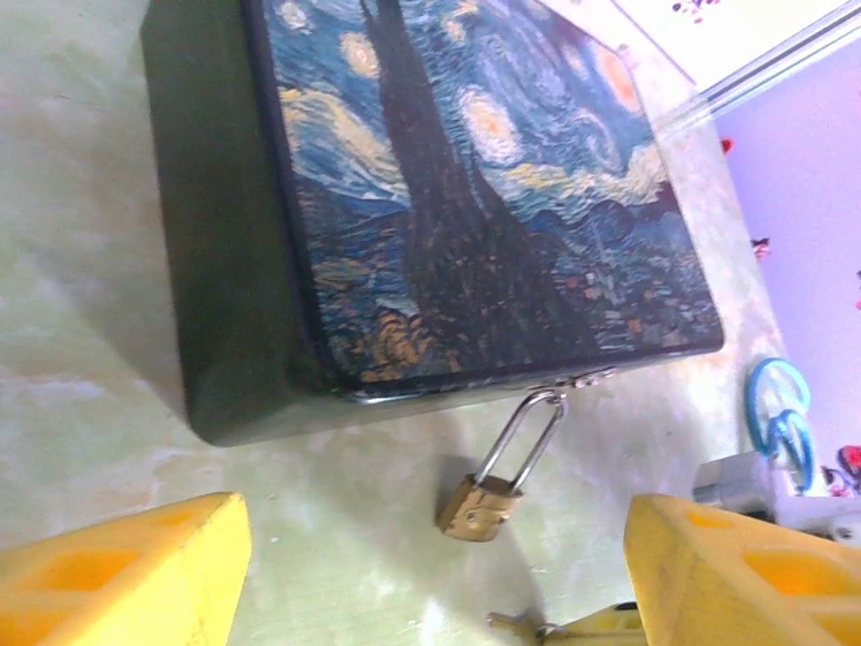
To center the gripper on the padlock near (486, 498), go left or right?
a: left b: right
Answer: b: right
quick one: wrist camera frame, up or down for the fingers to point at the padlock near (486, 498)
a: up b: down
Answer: b: down
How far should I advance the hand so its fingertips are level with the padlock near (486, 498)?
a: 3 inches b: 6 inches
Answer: a: 3 inches
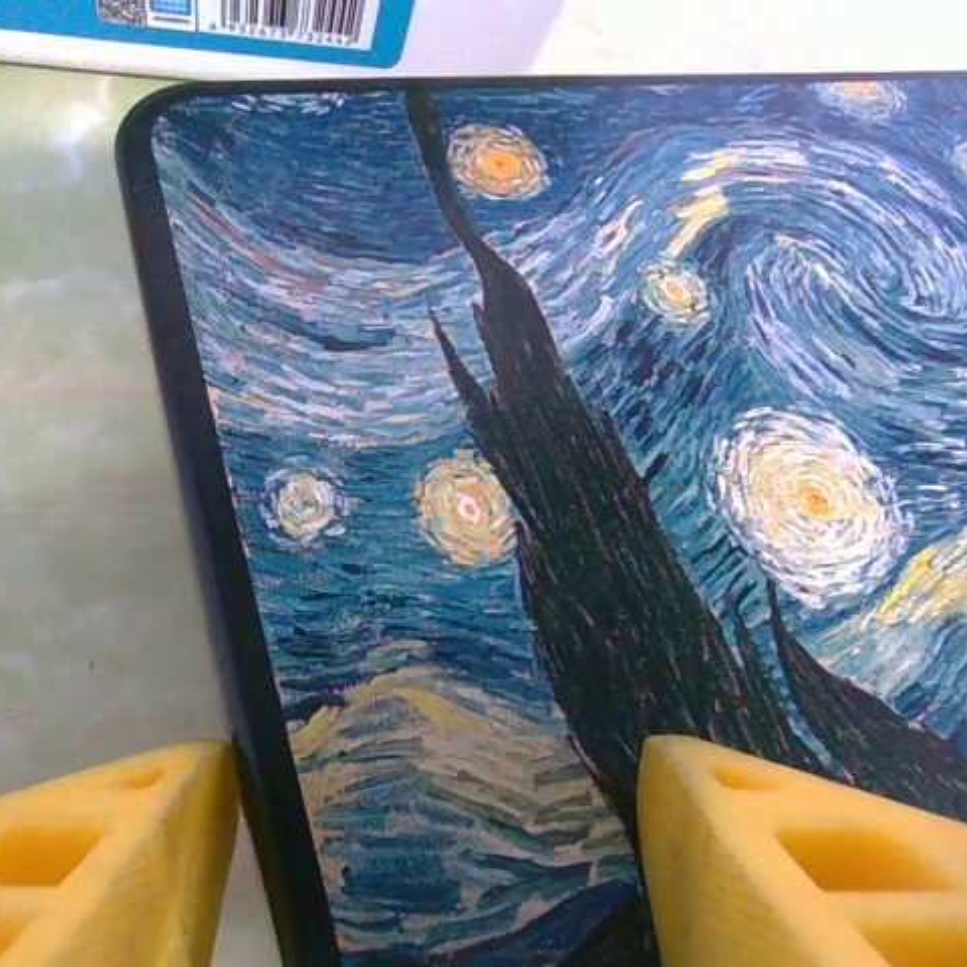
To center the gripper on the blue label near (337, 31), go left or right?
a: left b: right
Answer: a: left
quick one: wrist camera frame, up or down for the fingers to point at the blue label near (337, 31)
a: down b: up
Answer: b: up
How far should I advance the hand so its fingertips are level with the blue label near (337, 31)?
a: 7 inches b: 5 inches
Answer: a: 7 inches
